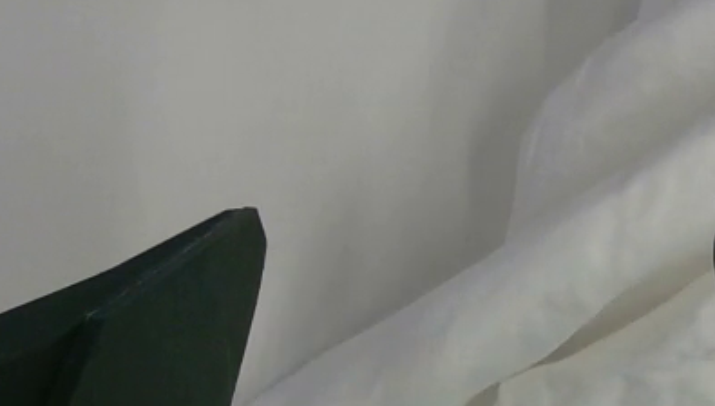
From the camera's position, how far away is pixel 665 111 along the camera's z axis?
29.2cm

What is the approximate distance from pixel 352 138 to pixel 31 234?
139 mm

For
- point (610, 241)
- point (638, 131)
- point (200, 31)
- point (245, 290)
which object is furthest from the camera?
point (200, 31)

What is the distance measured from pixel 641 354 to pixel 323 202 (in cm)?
15.9

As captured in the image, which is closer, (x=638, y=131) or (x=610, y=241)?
(x=610, y=241)

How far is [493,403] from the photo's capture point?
0.362 m

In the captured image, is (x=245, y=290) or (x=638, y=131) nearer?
(x=245, y=290)

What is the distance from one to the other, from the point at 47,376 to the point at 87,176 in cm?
27.6

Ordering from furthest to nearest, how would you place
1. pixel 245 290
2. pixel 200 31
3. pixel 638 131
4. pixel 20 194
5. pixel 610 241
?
pixel 200 31
pixel 20 194
pixel 638 131
pixel 610 241
pixel 245 290

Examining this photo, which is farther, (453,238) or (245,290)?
(453,238)

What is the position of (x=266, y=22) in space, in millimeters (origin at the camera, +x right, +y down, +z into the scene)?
(-42, -88, 387)

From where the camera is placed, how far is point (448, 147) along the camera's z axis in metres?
0.390

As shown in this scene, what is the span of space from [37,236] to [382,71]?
0.549 ft

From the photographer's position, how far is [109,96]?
0.362m

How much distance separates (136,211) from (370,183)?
4.00 inches

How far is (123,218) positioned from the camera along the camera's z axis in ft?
1.150

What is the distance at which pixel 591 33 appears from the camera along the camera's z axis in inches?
16.82

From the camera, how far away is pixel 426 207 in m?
0.380

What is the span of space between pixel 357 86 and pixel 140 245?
12.2 cm

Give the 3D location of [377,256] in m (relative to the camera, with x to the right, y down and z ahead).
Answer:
(0.011, 0.024, 0.369)

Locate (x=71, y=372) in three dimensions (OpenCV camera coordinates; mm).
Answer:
(-30, 18, 93)

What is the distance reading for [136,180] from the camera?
14.01 inches

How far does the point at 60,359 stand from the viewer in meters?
0.091
